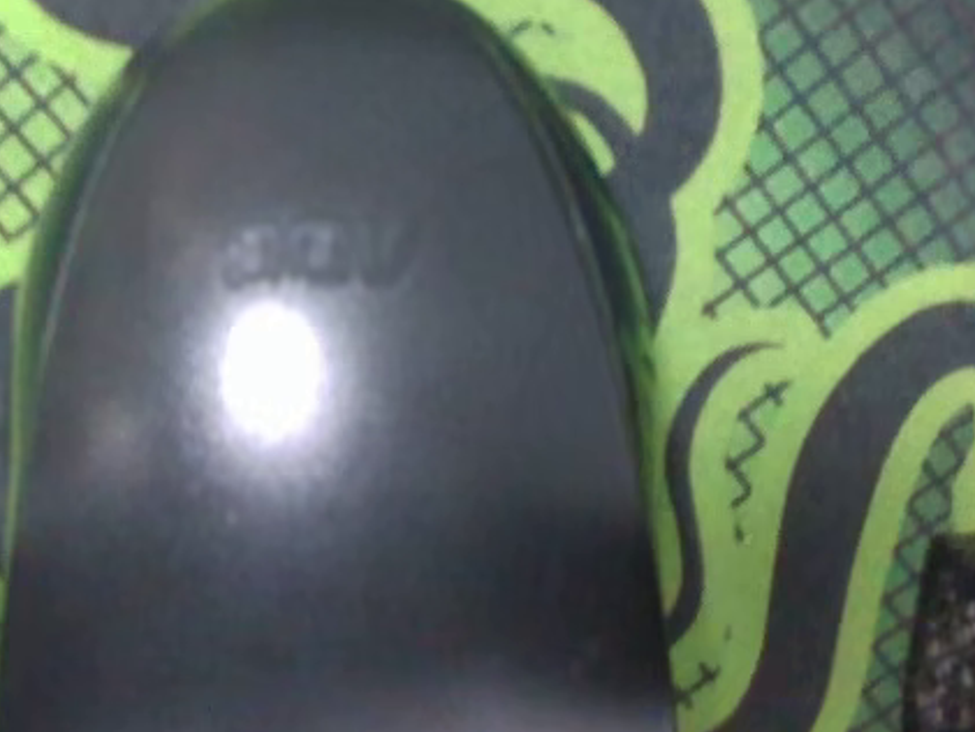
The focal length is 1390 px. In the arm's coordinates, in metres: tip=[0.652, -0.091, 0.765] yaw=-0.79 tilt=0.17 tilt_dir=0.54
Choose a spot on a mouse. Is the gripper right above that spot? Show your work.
Mouse: at (330, 429)
Spot straight below the gripper: (392, 656)
Offset right in the picture ≈ -0.006 m
Offset up in the picture ≈ 0.025 m
Picture right, in the arm's axes = (cos(yaw), sin(yaw)) = (cos(-0.79), sin(-0.79)) = (0.704, -0.710)
Picture up, in the arm's axes = (-sin(yaw), cos(yaw)) = (0.710, 0.704)
Move = offset right * picture right + offset up * picture up = -0.006 * (0.704, -0.710) + 0.025 * (0.710, 0.704) = (0.014, 0.022) m
New position = tip + move = (0.652, -0.091) + (0.014, 0.022) = (0.666, -0.069) m
Length of the move = sqrt(0.014^2 + 0.022^2) = 0.026 m
Lined up (within 0.02 m)? 0.026 >= 0.02, so no
